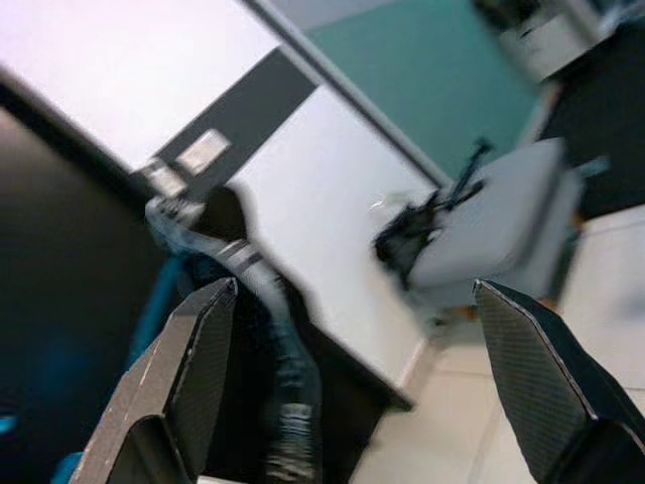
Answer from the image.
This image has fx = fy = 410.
Input: Depth check: which is nearer the camera, the point at [190, 180] or the point at [169, 323]?
Output: The point at [169, 323]
Input: Could you check which is nearer to the camera, the point at [531, 415] or the point at [247, 165]?
Output: The point at [531, 415]
Input: Give the depth of the point at [153, 428] relative to the camera. (in cm)
Output: 6.8 cm
Input: Would you say the point at [524, 411] lies more than 20 cm from where the camera is? (Y/N)
Output: N
